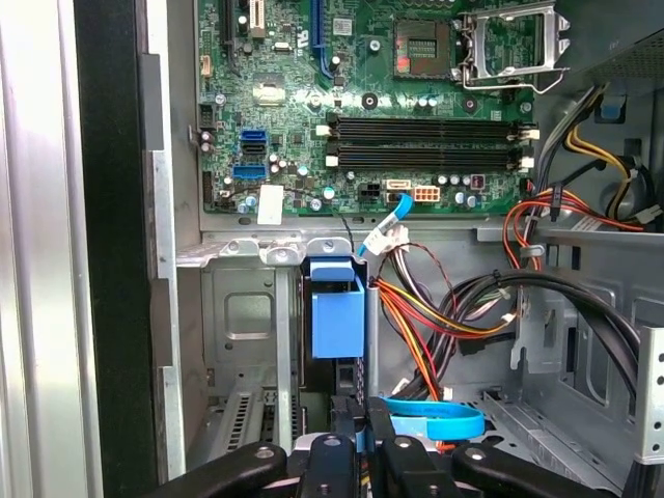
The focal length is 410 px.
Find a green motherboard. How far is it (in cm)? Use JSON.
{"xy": [330, 99], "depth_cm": 29.2}
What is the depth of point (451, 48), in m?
0.297
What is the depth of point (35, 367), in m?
0.306
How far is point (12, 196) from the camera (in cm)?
29.4
